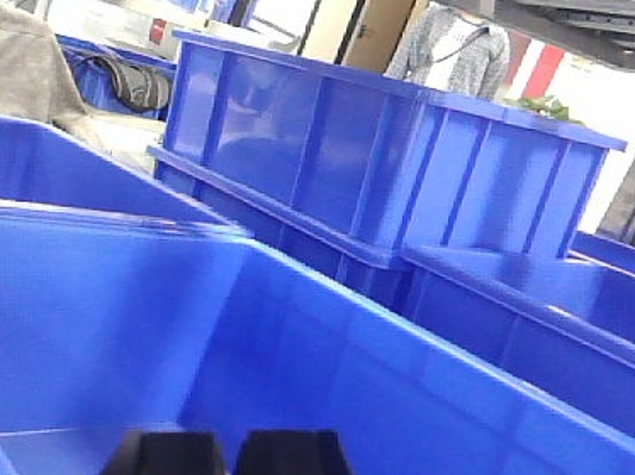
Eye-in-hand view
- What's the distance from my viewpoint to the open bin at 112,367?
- I'd say 24.8 inches.
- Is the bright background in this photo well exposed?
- No, parts of the background are overexposed and look washed out to white.
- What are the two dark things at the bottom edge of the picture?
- They look like the black fingers of the gripper.
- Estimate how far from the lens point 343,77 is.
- Point 343,77 sits about 33.5 inches away.
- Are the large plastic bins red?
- No, the large plastic bins are blue.
